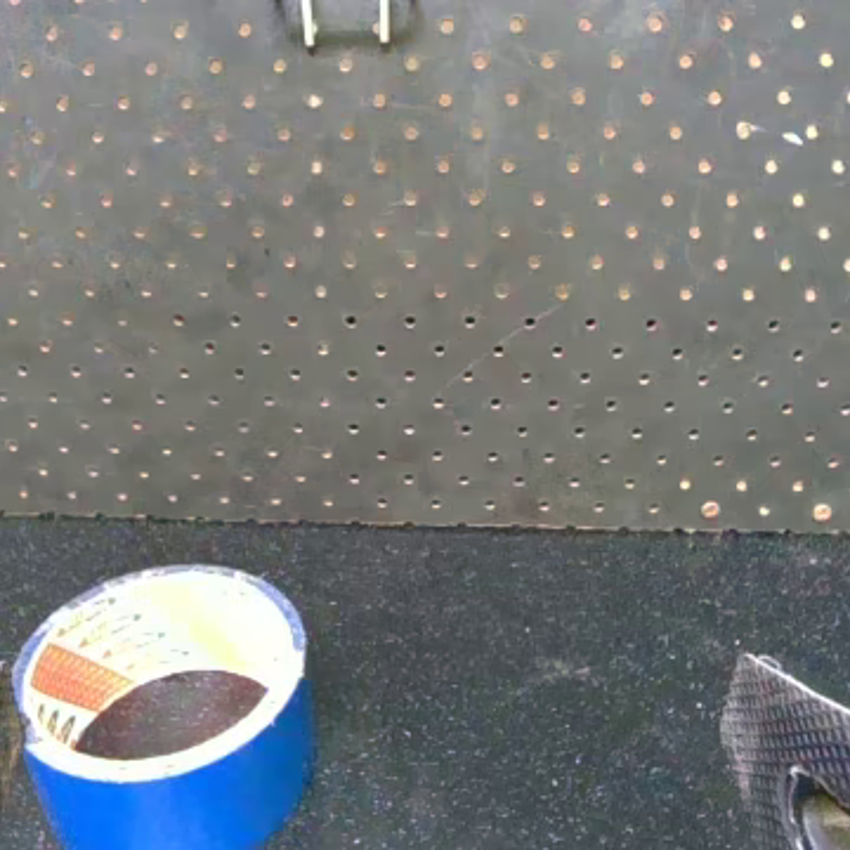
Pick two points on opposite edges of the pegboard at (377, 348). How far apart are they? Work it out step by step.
Real size ≈ 21.1 cm
Edge pixels: (377, 46), (377, 522)
Apparent size = 522 - 46 = 476 px
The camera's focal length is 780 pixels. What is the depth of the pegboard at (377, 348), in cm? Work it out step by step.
Distance from the camera = focal length * real size / apparent size = 780 * 21.1 / 476 = 34.6 cm
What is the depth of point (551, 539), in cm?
37.1
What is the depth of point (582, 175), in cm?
30.7
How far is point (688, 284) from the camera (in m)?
0.323
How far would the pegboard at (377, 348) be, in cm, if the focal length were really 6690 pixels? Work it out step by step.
Distance from the camera = focal length * real size / apparent size = 6690 * 21.1 / 476 = 296.6 cm
